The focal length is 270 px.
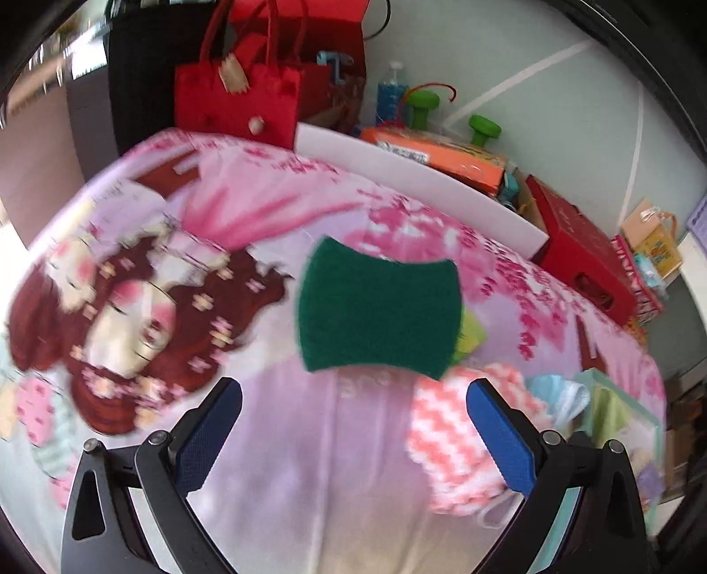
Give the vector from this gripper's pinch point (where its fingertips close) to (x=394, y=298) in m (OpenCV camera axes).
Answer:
(0.024, -0.038, 0.020)

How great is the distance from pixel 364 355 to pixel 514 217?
328mm

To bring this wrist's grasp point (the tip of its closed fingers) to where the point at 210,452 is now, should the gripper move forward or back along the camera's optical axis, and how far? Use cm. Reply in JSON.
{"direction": "back", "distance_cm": 5.5}

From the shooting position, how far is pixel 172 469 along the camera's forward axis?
0.177 feet

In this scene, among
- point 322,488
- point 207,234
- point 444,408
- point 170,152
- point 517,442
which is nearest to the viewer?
point 517,442

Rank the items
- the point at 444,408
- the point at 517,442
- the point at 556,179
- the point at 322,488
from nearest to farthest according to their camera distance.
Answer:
the point at 517,442
the point at 322,488
the point at 444,408
the point at 556,179

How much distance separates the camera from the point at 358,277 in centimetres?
14.6

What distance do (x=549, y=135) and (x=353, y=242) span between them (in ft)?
1.945

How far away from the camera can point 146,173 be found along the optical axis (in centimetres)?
23.6

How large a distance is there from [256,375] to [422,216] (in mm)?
263

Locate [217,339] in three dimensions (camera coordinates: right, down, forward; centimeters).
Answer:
(-9.4, 2.5, 17.3)

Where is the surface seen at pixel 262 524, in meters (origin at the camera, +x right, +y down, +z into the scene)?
(-0.053, 0.130, 0.114)

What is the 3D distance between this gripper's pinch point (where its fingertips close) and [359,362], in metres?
0.018

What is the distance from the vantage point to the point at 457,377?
0.161 m

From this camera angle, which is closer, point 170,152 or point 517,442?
point 517,442

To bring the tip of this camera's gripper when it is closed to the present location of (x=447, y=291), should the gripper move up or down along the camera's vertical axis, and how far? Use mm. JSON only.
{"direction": "up", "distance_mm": 43}

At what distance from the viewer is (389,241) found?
0.891ft

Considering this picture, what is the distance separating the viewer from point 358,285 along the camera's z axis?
0.146 m

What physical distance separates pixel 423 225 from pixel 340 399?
222 mm

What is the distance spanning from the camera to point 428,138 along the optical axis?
391 mm

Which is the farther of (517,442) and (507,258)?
(507,258)

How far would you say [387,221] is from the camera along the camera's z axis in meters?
0.290

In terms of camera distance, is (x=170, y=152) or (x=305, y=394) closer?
(x=305, y=394)

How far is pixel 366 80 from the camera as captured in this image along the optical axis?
0.477 m

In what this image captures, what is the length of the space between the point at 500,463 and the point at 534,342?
0.230 m

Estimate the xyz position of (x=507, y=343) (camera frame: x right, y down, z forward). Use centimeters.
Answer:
(15.3, 3.9, 23.7)

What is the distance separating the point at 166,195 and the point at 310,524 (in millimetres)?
327
